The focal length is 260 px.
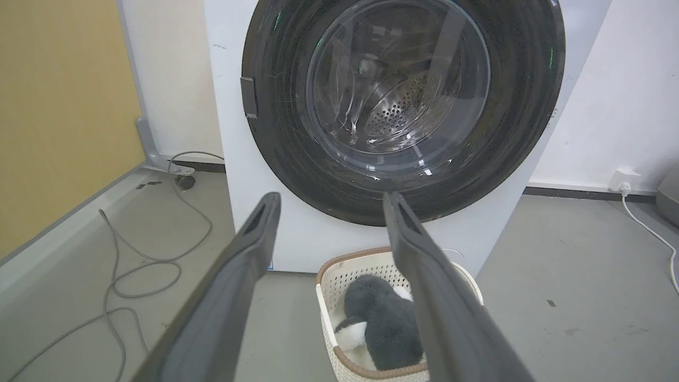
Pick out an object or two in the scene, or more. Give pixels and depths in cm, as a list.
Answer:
- door (397, 90): 47.7 cm

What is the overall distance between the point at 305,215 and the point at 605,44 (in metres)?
1.149

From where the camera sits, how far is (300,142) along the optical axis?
45.7 centimetres

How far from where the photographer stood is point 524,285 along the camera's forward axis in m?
0.709

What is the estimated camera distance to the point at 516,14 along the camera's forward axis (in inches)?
13.44

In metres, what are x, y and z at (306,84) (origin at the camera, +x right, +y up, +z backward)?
(-0.052, 0.170, -0.440)

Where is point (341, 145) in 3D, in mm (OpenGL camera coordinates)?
(9, 77, -518)

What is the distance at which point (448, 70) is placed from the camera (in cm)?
44.0

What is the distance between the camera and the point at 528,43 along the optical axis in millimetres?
358

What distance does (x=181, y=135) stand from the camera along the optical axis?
103.2cm

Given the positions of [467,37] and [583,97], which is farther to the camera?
[583,97]

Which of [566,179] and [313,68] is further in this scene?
[566,179]

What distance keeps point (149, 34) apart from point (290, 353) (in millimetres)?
1054

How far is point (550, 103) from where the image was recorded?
38.6 centimetres

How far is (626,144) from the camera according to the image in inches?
39.66

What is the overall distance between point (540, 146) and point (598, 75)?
2.473ft

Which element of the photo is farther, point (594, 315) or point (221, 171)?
point (221, 171)

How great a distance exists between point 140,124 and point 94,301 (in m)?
0.627
